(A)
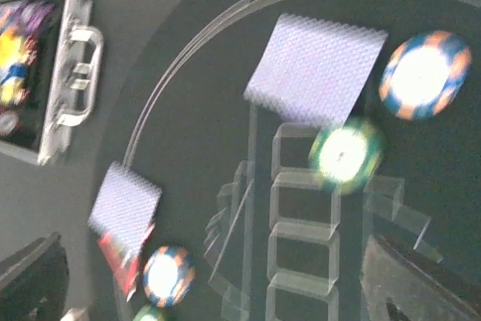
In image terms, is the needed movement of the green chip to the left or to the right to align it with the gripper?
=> left
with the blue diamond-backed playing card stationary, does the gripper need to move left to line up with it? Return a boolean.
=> false
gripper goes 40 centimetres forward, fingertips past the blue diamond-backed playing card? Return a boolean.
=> true
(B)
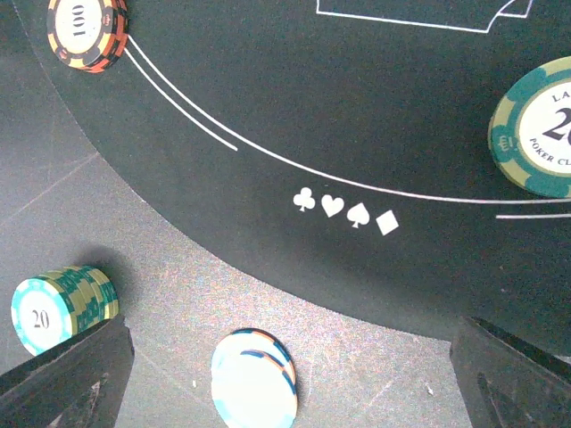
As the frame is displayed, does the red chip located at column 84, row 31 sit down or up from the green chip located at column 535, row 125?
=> up
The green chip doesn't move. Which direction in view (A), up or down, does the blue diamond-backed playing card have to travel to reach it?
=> down
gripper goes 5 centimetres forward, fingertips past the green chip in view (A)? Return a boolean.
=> false
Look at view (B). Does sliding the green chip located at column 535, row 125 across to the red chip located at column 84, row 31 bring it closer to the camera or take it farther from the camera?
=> farther
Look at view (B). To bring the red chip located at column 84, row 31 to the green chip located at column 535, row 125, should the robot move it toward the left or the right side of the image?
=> right
